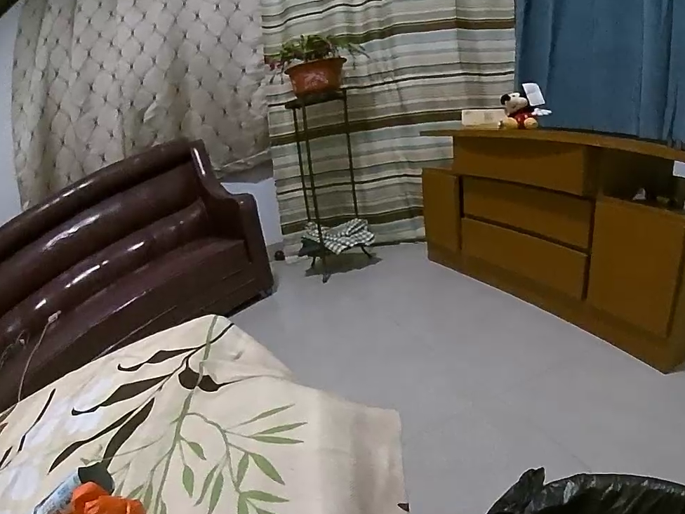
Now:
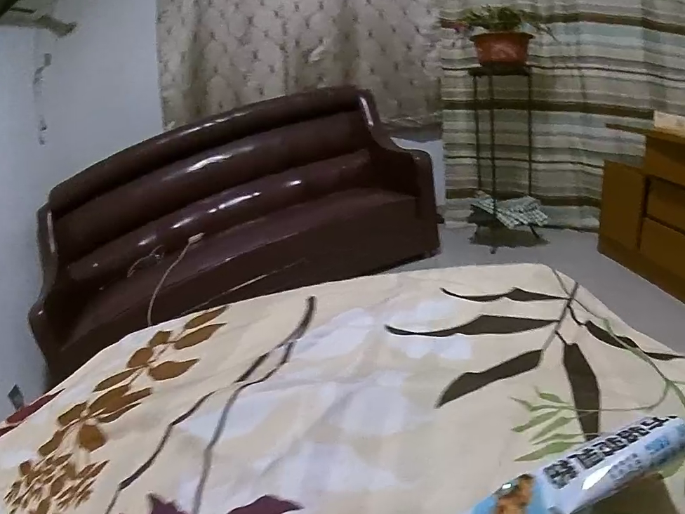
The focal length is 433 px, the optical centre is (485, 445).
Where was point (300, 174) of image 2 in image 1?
[142, 236]
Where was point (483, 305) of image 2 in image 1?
[130, 374]
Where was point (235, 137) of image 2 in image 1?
[80, 209]
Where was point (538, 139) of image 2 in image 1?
[362, 159]
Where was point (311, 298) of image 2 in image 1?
[53, 391]
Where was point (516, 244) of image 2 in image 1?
[349, 268]
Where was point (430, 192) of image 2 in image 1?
[257, 233]
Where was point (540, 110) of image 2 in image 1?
[362, 130]
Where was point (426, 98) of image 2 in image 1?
[254, 138]
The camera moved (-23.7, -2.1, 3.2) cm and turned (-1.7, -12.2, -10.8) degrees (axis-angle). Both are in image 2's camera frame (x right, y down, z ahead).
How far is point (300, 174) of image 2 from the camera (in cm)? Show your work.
Match in image 1: (142, 236)
Lens distortion: too large to triangulate
Estimated depth: about 169.9 cm
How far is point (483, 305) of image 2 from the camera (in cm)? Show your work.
Match in image 1: (130, 374)
Lens distortion: too large to triangulate
Estimated depth: about 31.8 cm
